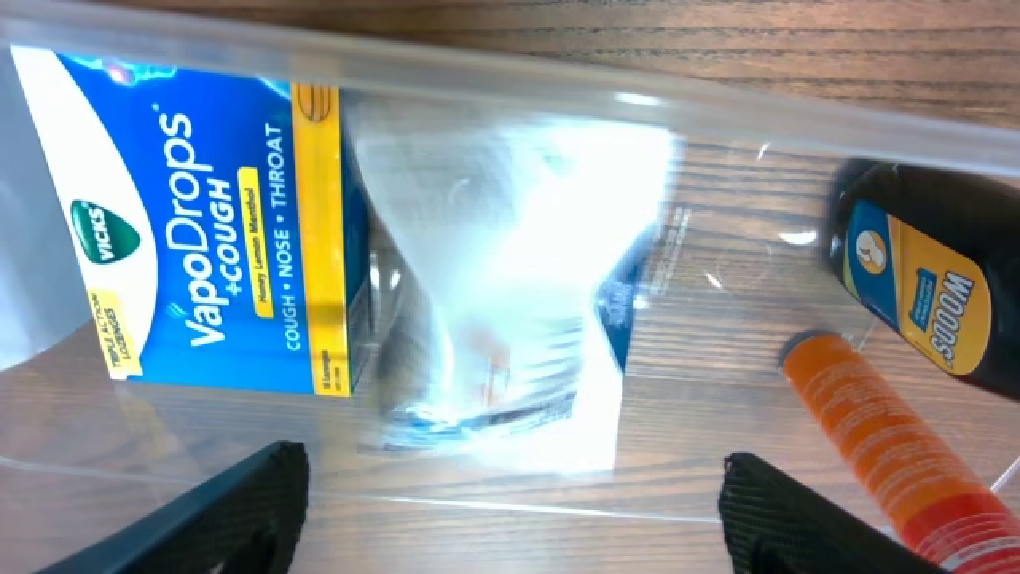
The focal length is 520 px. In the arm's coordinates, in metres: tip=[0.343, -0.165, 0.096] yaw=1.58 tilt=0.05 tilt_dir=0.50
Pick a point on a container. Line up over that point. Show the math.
Container: at (593, 495)
Spot straight below the gripper: (502, 241)
Error right in the image ≈ 0.046 m
Error up in the image ≈ -0.138 m
Image right, in the arm's axes = (cos(yaw), sin(yaw)) = (cos(1.58), sin(1.58)) = (-0.009, 1.000)
Image up, in the arm's axes = (-sin(yaw), cos(yaw)) = (-1.000, -0.009)
Move = error right · image right + error up · image up = 0.046 · (-0.009, 1.000) + (-0.138) · (-1.000, -0.009) = (0.138, 0.047) m
Target = tip + move = (0.343, -0.165) + (0.138, 0.047) = (0.481, -0.118) m
Distance to move = √(0.138² + 0.047²) = 0.146 m
Lined up to begin with (within 0.02 m)? 0.146 ≥ 0.02, so no
